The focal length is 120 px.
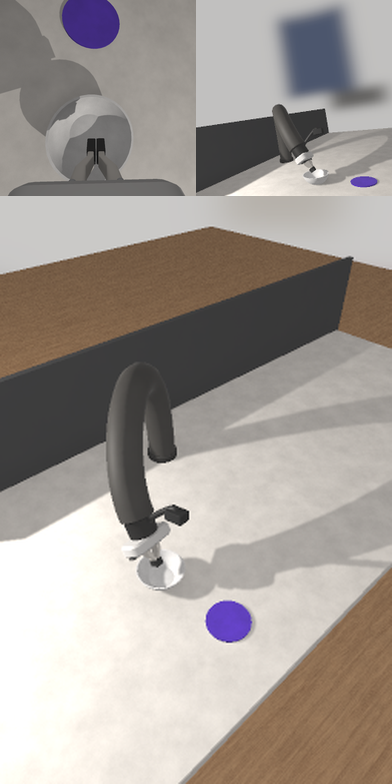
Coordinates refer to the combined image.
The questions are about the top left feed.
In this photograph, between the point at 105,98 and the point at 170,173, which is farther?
the point at 170,173

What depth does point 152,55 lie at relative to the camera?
0.731 ft

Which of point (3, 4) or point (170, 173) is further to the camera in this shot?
point (170, 173)

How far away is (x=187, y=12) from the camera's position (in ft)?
0.82

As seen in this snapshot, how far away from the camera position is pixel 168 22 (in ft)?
0.78

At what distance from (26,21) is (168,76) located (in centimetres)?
25.7

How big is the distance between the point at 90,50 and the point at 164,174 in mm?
241

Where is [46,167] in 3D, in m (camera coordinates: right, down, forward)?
(-0.073, 0.097, 0.171)

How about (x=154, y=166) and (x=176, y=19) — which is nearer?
(x=154, y=166)

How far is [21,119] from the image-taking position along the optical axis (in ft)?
0.56

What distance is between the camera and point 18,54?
0.586 ft

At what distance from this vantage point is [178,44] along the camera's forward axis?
23.7cm

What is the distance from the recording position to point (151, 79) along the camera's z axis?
21.7 cm

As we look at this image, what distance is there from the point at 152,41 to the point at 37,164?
27.8 cm

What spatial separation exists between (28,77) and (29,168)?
128 millimetres

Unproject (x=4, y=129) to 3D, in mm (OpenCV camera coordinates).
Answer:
(-127, 43, 166)

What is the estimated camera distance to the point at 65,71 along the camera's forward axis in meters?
0.19
